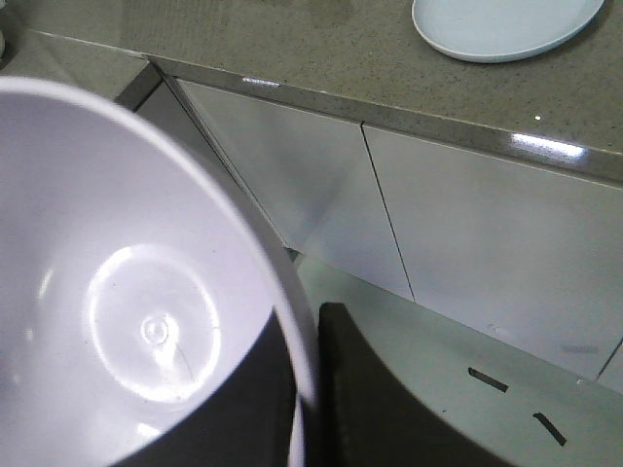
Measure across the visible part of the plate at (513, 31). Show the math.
Actual size ≈ 18.4 cm
Edge pixels: (418, 31), (580, 31)
Size in the image = 580 − 418 = 162 px
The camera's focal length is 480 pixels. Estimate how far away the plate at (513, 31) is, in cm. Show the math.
Depth = focal length × actual size / size in the image = 480 × 18.4 / 162 = 54.5 cm
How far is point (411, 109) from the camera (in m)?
0.592
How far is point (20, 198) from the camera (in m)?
0.145
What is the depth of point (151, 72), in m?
0.857
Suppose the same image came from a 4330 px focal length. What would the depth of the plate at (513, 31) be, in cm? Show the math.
Depth = focal length × actual size / size in the image = 4330 × 18.4 / 162 = 491.8 cm
